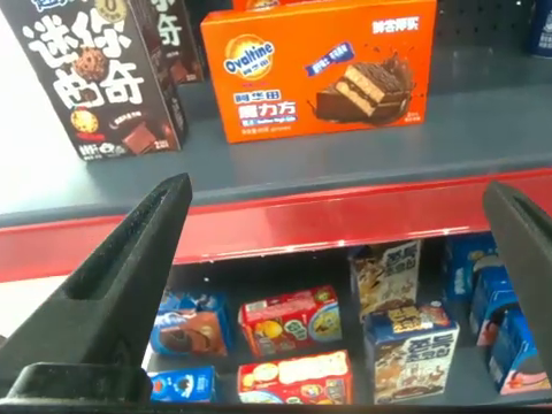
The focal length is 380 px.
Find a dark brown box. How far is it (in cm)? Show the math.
Pixel: (91, 41)
Endpoints: (44, 86), (163, 55)
Size in pixels = sqrt((163 - 44)^2 + (86 - 55)^2) = 123 px
Real size ≈ 9.5 cm
Distance = focal length * real size / size in pixels = 380 * 9.5 / 123 = 29.3 cm
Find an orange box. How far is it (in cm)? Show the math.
Pixel: (321, 63)
Endpoints: (212, 78), (431, 55)
Size in pixels = sqrt((431 - 212)^2 + (78 - 55)^2) = 220 px
Real size ≈ 17.4 cm
Distance = focal length * real size / size in pixels = 380 * 17.4 / 220 = 30.1 cm
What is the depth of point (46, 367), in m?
0.060
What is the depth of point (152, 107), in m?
0.307
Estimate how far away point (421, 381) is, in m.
0.536
